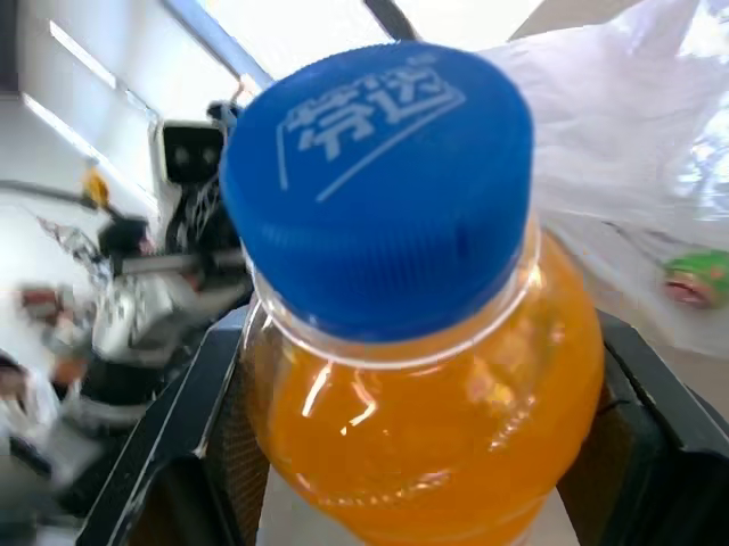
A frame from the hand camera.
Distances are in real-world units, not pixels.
<question>Please compute the straight-line distance between pixel column 599, row 397 and pixel column 521, row 506. A rough figure will do.</question>
<answer>They're about 2 cm apart.</answer>
<question>What distance separates pixel column 103, row 432 from the camera? A rough figure will do.</question>
<answer>It's roughly 33 cm from the lens.</answer>
<question>Given 4 cm, is pixel column 599, row 397 nearer the camera than that? Return a boolean.</question>
<answer>false</answer>
<question>Can you tell how far pixel column 174, row 180 is from the camera? A rough figure will do.</question>
<answer>I'd estimate 27 cm.</answer>
